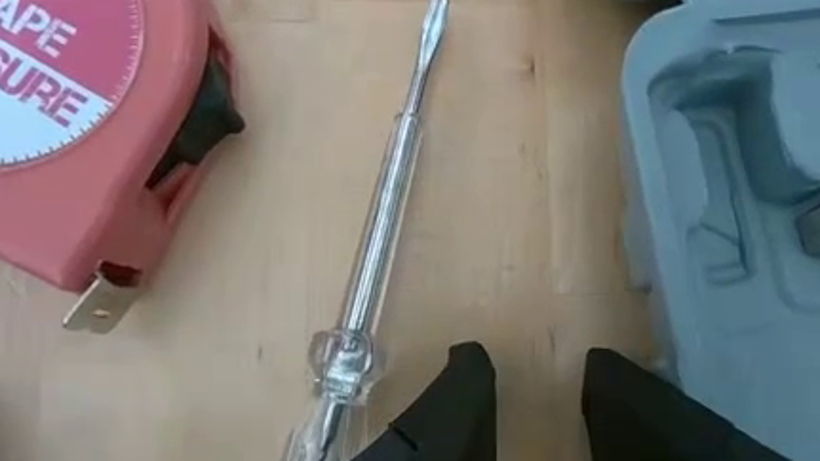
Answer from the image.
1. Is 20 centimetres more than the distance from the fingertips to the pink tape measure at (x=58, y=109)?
yep
